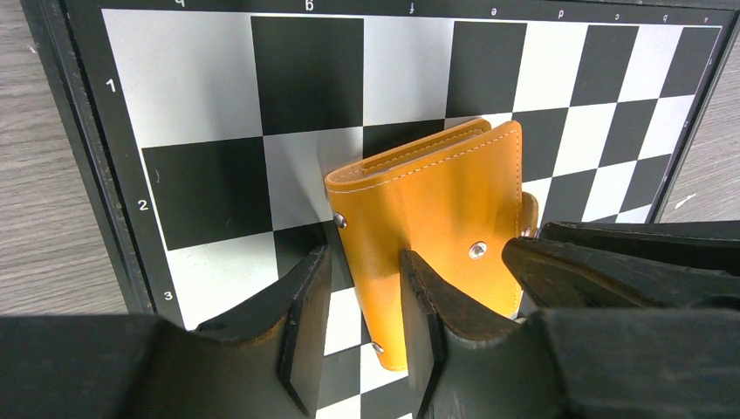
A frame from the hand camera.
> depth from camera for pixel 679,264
Around 0.108 m
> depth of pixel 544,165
Around 0.186 m
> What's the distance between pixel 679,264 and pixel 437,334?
Around 0.085 m
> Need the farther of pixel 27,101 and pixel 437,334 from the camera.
Pixel 27,101
